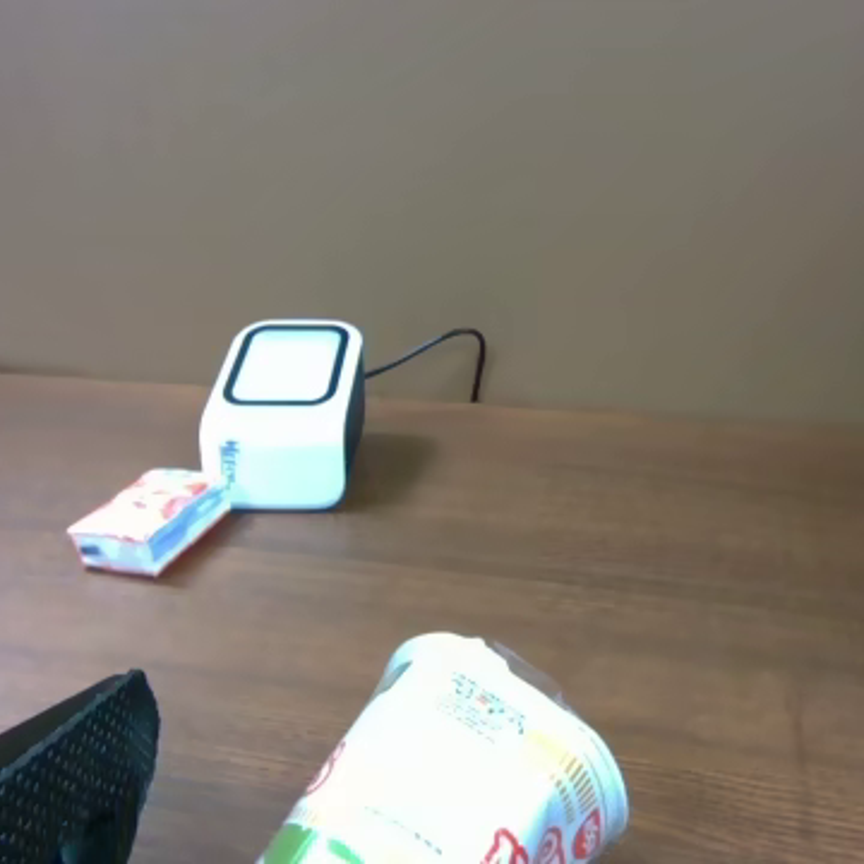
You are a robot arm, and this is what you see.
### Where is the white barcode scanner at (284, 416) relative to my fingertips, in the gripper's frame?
left 15.4 cm; down 12.1 cm; forward 36.8 cm

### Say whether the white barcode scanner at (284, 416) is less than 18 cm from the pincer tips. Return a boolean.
false

